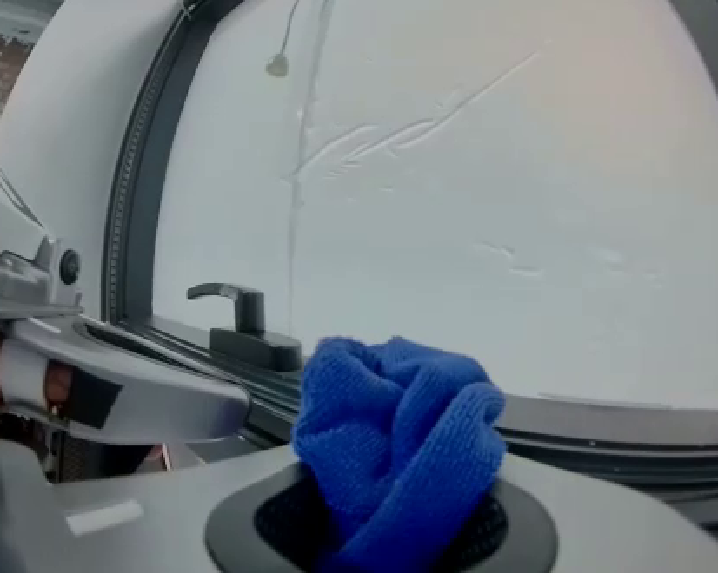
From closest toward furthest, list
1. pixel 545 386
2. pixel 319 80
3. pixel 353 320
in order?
pixel 545 386, pixel 353 320, pixel 319 80

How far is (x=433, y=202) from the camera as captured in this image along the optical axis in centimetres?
19.0

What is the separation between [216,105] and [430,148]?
0.42m

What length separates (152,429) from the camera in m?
0.08

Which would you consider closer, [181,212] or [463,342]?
[463,342]

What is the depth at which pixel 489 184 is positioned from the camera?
169mm

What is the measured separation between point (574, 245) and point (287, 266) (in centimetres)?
24.5

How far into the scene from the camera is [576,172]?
0.14 metres

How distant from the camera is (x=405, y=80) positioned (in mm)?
208

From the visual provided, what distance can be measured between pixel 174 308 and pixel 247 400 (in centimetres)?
40.0

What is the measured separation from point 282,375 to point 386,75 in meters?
0.28

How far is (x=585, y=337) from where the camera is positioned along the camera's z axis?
0.429 feet

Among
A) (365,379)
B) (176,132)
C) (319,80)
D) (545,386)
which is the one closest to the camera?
(365,379)

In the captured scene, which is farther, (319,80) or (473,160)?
(319,80)

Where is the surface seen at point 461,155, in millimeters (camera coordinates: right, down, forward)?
(75, -101, 180)

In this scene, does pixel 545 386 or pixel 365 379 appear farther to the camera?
pixel 545 386

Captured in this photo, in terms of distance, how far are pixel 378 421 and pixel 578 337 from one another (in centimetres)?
14.9

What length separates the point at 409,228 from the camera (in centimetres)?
19.9

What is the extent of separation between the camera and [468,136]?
0.18 meters

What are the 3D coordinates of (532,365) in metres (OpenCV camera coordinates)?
(0.115, 0.051, 0.147)

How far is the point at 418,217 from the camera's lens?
0.643ft

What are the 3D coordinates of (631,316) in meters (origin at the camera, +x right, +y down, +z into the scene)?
(0.171, 0.016, 0.115)

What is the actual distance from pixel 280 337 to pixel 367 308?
78 mm
